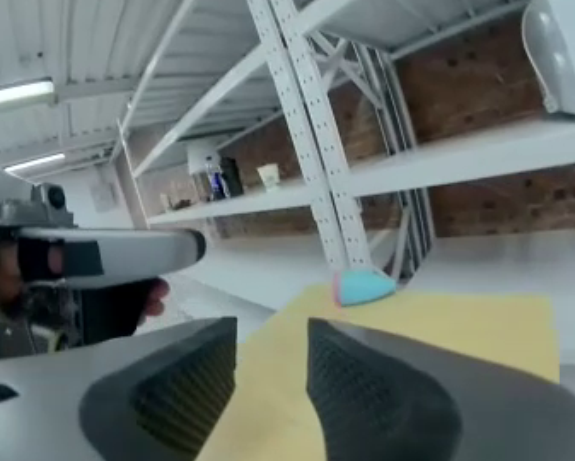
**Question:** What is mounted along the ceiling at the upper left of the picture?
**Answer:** They are long, bright strip lights.

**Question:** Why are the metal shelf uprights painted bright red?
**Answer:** They aren't red; they're white.

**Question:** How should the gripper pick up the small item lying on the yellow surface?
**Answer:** Close the jaws gently around its sides.

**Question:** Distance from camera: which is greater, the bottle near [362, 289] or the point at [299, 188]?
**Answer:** The point at [299, 188]

